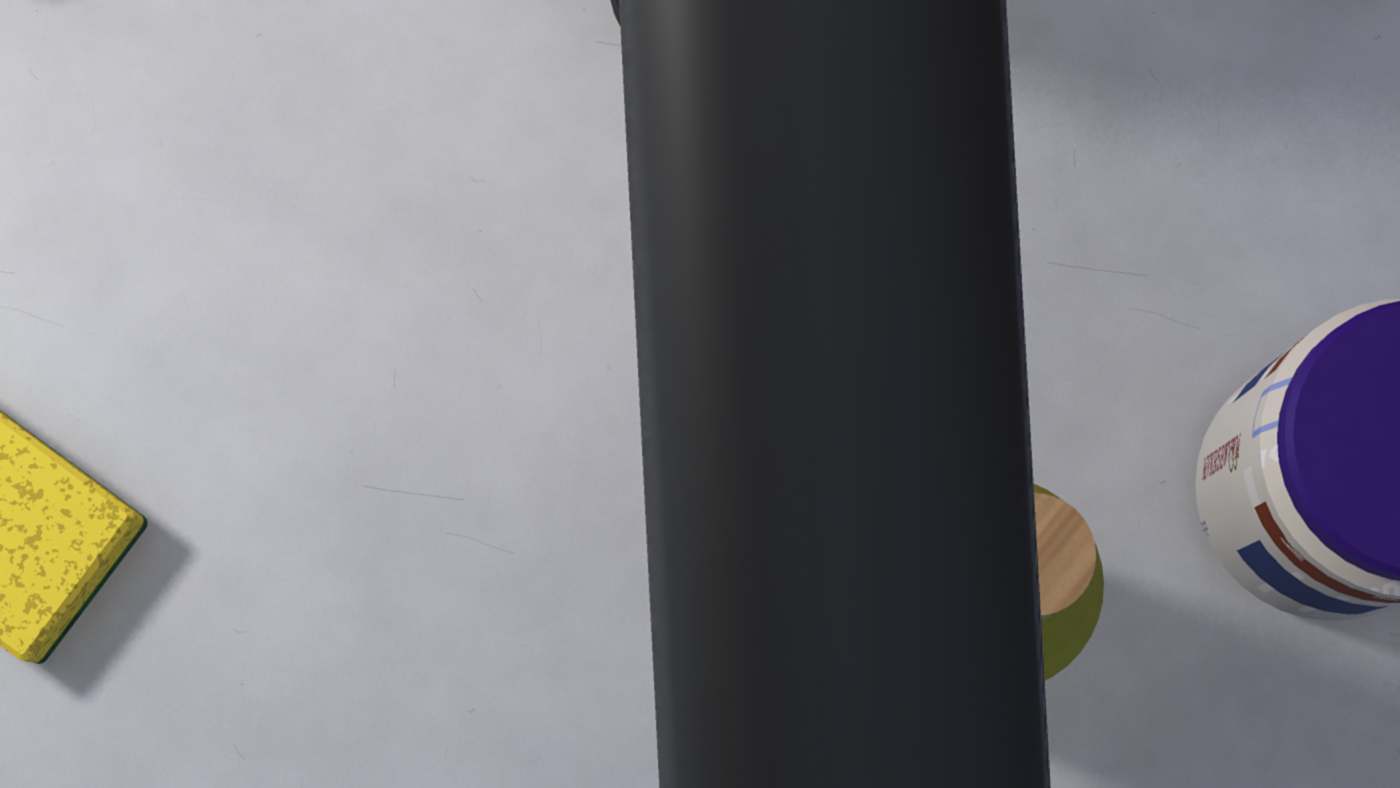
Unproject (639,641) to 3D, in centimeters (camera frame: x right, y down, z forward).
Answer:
(-2.0, 8.1, 90.2)

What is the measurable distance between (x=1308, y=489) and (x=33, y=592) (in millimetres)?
399

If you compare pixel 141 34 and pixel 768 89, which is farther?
pixel 141 34

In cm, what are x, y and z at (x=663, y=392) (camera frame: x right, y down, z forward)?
(-0.4, 0.0, 29.9)

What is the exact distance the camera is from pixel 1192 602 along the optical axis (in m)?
0.903

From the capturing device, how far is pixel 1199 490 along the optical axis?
89.5 centimetres

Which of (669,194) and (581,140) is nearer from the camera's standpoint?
(669,194)

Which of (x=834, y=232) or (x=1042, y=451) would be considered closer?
(x=834, y=232)

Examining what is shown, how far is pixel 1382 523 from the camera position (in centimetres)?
77.3

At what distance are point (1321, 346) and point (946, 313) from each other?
20.15 inches

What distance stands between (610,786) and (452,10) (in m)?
0.265

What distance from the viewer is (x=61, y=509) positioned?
88.4 centimetres

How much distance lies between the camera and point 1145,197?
922mm

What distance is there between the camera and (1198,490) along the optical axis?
2.944 feet

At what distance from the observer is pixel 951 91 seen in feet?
0.963

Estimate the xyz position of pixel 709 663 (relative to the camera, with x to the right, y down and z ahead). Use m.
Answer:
(0.001, 0.029, 0.294)

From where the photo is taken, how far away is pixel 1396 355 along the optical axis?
77.9 centimetres

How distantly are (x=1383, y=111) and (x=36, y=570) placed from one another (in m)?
0.468

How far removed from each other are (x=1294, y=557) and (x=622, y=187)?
258 millimetres

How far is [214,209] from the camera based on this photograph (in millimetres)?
923

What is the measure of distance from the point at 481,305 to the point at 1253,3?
27.9cm
